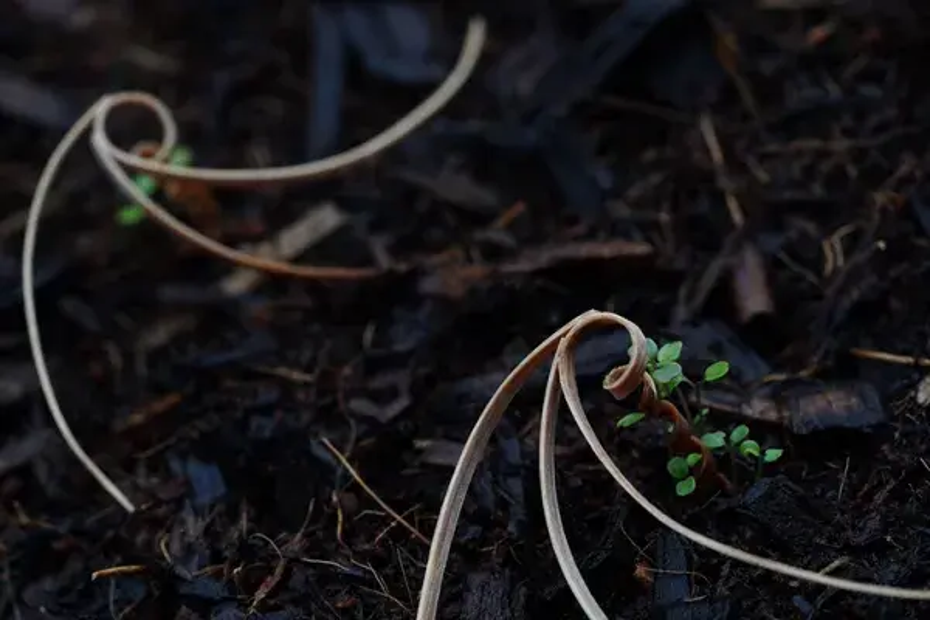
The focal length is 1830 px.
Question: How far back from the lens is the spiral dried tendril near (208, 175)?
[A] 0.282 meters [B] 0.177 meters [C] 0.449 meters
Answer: [C] 0.449 meters

